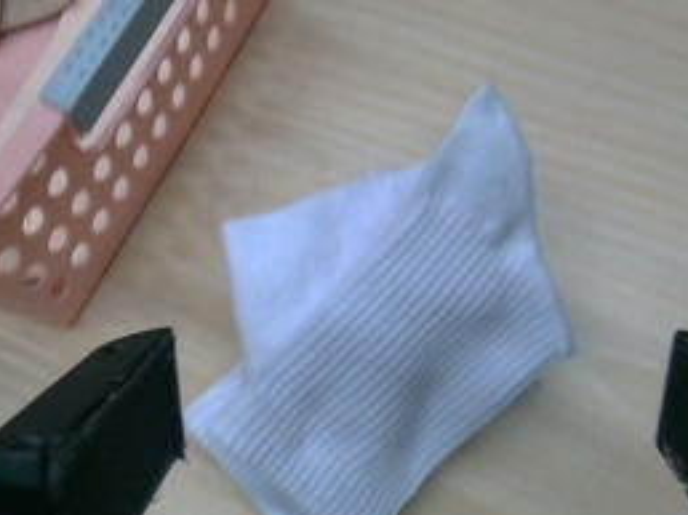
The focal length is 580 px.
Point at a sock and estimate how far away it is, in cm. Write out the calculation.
Position in the image: (390, 361)
Opposite edges: (197, 440), (542, 259)
Span in the image = √((542 - 197)² + (440 - 259)²) = 390 px
Actual span ≈ 13.7 cm
Depth = focal length × actual span / span in the image = 580 × 13.7 / 390 = 20.4 cm
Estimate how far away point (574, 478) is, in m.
0.21
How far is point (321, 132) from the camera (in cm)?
25.1
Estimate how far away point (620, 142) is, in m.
0.24
